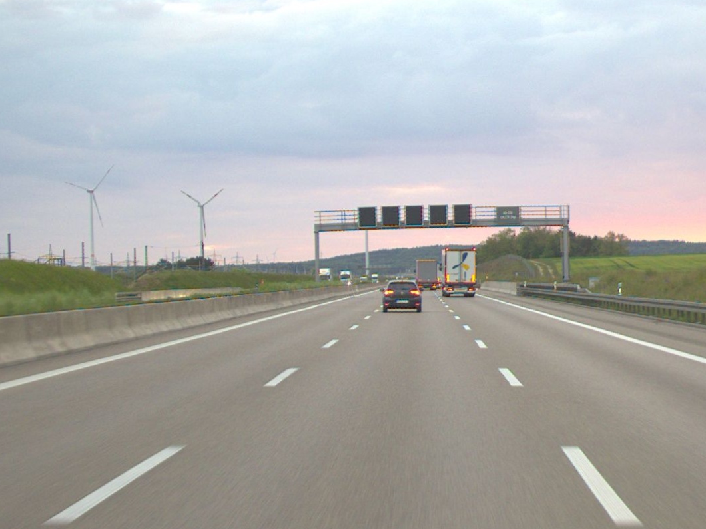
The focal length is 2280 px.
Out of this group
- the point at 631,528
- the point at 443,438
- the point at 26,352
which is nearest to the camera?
the point at 631,528

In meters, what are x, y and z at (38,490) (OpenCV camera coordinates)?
(-2.20, 1.57, 16.05)

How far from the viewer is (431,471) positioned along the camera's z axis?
17391 millimetres

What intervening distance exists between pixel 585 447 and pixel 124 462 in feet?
13.2

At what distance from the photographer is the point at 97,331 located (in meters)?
46.8

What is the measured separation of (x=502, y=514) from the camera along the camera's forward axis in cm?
1427

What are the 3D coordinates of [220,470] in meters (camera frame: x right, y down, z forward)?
(-1.02, 1.57, 17.59)

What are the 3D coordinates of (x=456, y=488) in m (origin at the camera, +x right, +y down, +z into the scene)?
(0.73, 1.56, 15.96)

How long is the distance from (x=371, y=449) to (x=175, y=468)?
2369mm

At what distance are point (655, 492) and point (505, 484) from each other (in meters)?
1.21

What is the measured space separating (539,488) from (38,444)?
5866mm

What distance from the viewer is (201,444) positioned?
794 inches

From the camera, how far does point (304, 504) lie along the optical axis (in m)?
15.0

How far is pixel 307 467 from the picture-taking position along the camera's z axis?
58.3ft

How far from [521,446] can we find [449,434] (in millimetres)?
1612

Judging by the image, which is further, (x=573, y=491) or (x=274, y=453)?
(x=274, y=453)

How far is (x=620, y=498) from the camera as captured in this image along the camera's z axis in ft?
50.1

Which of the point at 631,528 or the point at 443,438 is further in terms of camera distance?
the point at 443,438

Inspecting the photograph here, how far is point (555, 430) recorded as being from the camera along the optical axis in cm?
2179

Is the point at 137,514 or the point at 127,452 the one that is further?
the point at 127,452

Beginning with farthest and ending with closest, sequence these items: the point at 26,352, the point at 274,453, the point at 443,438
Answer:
the point at 26,352
the point at 443,438
the point at 274,453

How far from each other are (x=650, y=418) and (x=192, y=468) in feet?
24.5

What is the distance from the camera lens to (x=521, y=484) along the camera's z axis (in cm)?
1636
